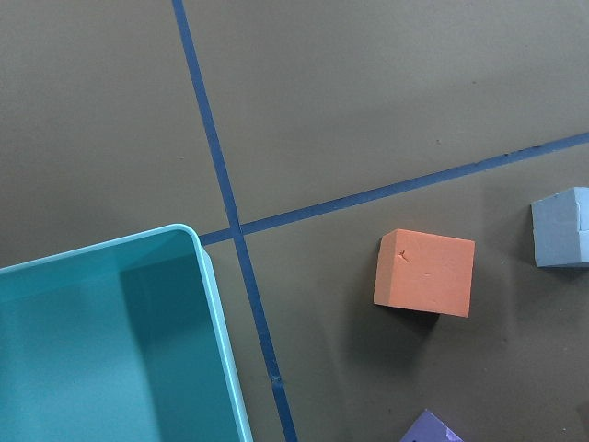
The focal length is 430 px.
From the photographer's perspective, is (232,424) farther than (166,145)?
No

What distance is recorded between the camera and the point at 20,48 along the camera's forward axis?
1.331ft

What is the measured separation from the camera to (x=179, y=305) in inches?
14.82

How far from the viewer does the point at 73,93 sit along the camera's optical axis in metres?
0.401

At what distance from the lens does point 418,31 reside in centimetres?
42.6

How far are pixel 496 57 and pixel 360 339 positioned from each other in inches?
12.09

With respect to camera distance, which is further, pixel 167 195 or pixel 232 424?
pixel 167 195

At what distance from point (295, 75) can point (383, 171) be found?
125 mm

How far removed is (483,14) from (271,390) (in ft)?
1.375

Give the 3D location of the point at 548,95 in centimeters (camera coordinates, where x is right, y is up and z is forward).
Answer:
(25.0, 12.7, 42.2)

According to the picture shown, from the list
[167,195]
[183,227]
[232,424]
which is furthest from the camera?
[167,195]

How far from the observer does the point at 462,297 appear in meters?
0.331

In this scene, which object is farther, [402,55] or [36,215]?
[402,55]

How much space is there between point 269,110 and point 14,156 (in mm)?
238

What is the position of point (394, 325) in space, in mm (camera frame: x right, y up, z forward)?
(89, -92, 385)

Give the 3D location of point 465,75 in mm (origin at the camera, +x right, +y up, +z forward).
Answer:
(168, 145, 421)

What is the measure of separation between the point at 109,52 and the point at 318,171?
0.231 metres

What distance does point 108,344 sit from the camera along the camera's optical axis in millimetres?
369

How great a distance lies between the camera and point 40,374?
36.3 centimetres

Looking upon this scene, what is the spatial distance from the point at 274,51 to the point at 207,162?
0.128 meters

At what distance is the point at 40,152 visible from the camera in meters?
0.392

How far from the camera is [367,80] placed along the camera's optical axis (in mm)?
416

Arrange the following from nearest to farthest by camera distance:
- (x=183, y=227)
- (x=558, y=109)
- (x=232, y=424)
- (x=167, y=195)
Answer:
1. (x=183, y=227)
2. (x=232, y=424)
3. (x=167, y=195)
4. (x=558, y=109)
